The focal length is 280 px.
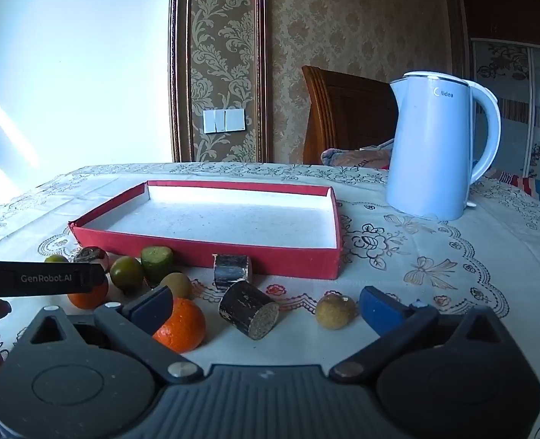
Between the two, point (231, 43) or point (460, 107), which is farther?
point (231, 43)

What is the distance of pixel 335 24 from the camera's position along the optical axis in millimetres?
1244

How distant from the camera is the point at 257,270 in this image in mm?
265

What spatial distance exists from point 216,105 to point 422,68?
5.868 feet

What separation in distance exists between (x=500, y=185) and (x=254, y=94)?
3.181ft

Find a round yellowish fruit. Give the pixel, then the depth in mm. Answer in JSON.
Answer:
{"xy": [336, 311], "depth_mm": 197}

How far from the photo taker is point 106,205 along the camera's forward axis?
0.371m

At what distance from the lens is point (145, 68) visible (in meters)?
0.861

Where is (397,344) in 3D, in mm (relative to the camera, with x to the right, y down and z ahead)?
(34, 33, 64)

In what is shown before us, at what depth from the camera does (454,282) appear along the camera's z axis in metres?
0.243

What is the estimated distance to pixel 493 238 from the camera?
32.5 cm

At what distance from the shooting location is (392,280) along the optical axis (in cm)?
25.9

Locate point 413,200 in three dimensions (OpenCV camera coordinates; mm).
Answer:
(229, -30, 412)

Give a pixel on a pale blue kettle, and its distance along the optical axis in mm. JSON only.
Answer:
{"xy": [432, 149], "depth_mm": 376}

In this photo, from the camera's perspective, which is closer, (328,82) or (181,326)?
(181,326)

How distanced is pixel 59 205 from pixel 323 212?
50.3 centimetres

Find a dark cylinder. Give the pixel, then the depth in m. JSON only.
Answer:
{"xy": [250, 310], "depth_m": 0.188}

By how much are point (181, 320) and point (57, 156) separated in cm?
101.6

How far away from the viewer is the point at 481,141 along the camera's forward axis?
104.27 inches

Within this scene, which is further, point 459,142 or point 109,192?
point 109,192
